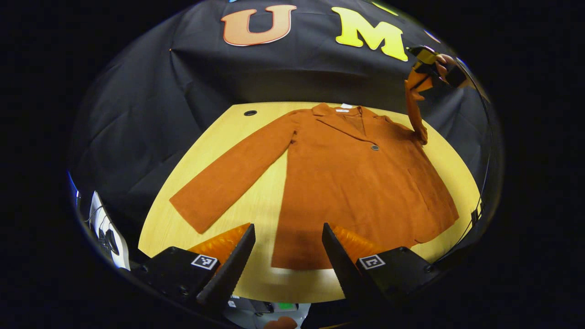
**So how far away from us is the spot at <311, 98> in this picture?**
577 millimeters.

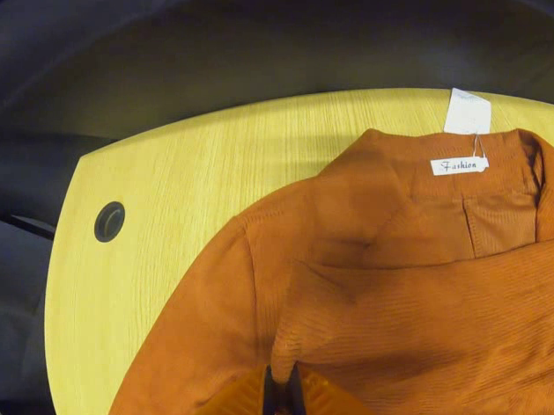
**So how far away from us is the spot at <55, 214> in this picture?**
461 millimeters.

